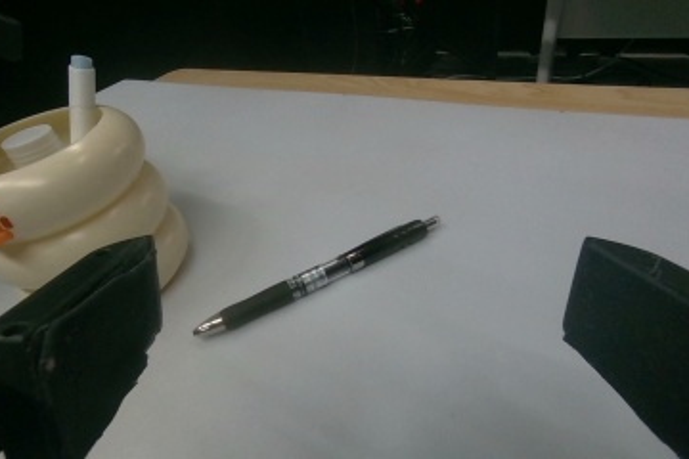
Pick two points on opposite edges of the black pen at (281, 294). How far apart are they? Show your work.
Physical span ≈ 15.1 cm
Edge pixels: (194, 336), (439, 219)
Span in pixels = √((439 − 194)² + (336 − 219)²) = 272 px
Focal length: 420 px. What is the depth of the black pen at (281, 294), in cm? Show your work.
Distance from the camera = focal length × physical span / span in pixels = 420 × 15.1 / 272 = 23.3 cm
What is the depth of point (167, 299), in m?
0.245
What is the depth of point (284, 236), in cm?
27.0
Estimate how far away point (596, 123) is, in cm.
30.3
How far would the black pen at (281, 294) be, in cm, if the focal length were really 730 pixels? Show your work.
Distance from the camera = focal length × physical span / span in pixels = 730 × 15.1 / 272 = 40.5 cm
